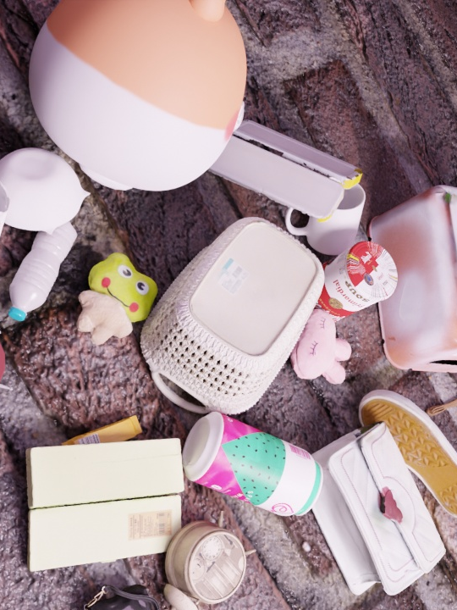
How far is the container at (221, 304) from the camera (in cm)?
99.5
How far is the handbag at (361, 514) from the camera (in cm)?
104.2
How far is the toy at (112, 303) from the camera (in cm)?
96.7
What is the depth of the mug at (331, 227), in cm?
114.4
